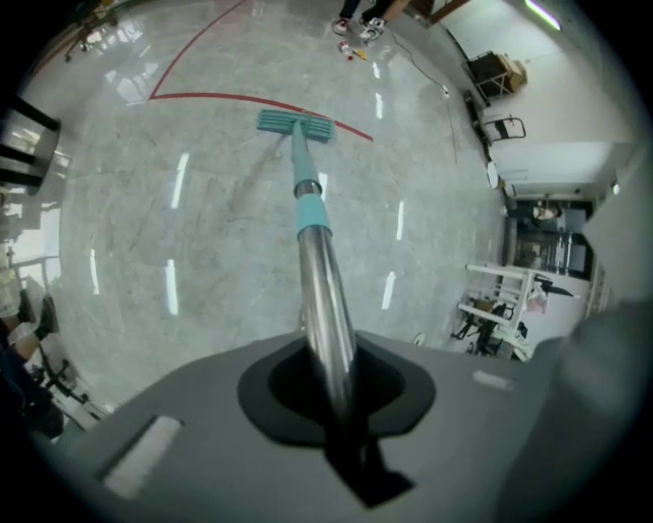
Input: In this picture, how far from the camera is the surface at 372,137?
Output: ~707 mm
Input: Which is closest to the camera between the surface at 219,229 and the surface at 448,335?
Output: The surface at 219,229
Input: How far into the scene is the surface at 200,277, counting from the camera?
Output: ~497 mm
